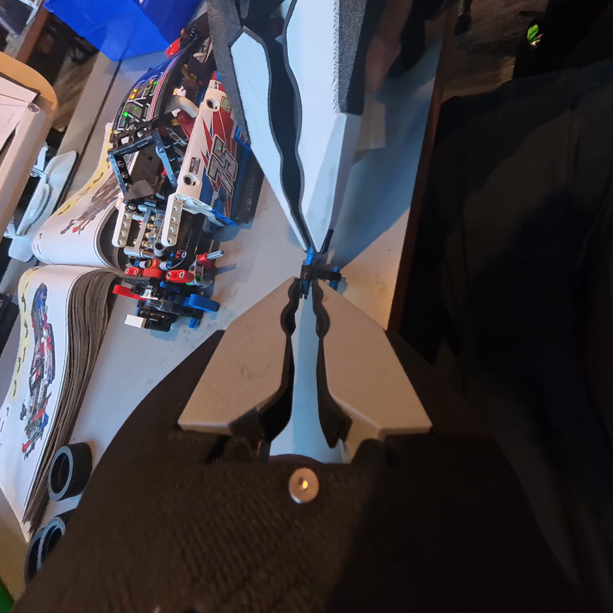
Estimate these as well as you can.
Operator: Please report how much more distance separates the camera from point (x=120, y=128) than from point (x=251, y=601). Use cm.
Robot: 16.2
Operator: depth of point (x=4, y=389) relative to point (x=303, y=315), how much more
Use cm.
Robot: 20.3
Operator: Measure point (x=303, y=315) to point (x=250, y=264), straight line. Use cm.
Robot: 6.4
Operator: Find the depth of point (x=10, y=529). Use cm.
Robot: 26.5
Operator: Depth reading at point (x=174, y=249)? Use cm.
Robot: 20.6
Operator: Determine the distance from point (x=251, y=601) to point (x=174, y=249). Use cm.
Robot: 21.4
